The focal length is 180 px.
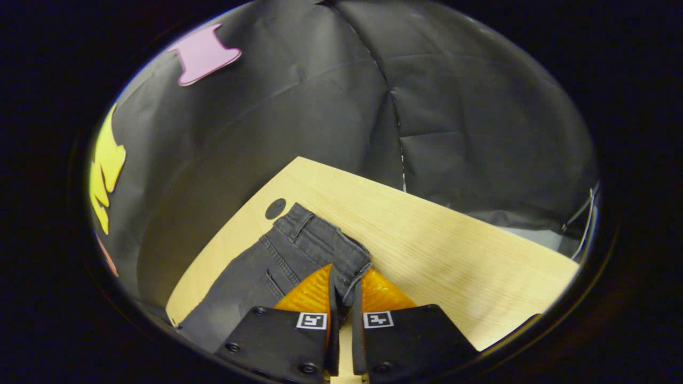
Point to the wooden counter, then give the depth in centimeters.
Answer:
[454,255], 12.5 centimeters

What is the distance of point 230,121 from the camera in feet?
1.000

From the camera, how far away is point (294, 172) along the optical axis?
399 millimetres

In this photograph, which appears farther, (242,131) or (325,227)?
(242,131)

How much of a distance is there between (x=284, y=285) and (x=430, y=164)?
71.0 centimetres

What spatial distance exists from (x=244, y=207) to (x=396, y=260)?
40.1 centimetres

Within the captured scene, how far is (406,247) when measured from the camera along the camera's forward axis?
15.6 centimetres

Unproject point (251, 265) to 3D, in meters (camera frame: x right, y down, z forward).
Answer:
(-0.135, 0.117, 0.209)

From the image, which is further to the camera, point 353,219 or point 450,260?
point 353,219

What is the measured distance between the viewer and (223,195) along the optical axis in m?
0.363

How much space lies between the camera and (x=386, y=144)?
59.6 cm

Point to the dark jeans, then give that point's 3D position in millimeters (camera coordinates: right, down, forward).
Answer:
(277, 255), at (-87, 90, 206)

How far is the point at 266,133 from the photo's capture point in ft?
1.263

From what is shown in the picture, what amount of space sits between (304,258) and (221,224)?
34.7cm

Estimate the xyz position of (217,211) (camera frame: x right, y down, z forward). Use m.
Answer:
(-0.328, 0.044, 0.363)

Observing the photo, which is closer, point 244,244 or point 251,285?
point 251,285

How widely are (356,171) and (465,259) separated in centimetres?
46.4

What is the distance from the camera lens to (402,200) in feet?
0.661

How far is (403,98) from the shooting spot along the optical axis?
0.501m
